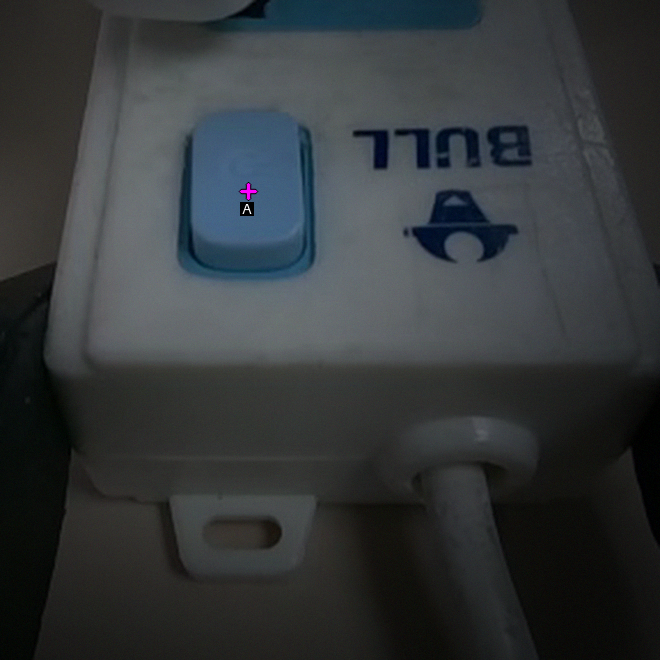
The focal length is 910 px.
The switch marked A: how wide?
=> 1.2 centimeters
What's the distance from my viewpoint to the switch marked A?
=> 8.6 centimeters
